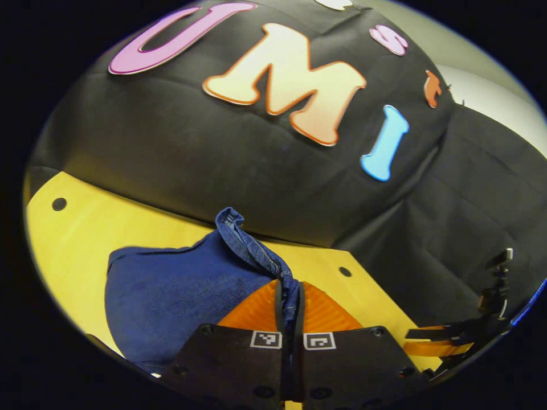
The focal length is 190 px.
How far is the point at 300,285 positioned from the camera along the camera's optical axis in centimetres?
12.7

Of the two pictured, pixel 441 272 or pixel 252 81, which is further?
pixel 441 272

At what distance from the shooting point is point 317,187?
46.7 centimetres

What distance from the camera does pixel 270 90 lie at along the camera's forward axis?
31.2 cm

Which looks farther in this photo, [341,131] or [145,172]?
[341,131]

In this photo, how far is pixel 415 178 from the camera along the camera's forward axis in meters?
0.58

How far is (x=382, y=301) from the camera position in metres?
0.42

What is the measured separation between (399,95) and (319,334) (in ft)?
2.31

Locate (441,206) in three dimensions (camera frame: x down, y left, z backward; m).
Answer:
(0.005, -0.666, -0.496)

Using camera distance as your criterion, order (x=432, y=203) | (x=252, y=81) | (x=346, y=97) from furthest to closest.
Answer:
(x=432, y=203)
(x=346, y=97)
(x=252, y=81)

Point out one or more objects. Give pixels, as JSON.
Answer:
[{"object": "cuffs", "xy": [249, 250]}]

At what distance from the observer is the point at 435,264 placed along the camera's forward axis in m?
0.45

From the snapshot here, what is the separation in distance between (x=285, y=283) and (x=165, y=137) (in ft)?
1.19

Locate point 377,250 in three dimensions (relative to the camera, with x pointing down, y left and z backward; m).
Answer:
(0.237, -0.464, -0.702)

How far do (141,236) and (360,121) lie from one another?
60.6 centimetres

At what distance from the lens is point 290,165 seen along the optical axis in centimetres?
41.5

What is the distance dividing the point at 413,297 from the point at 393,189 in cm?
50.4

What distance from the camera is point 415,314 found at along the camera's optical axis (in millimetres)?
416
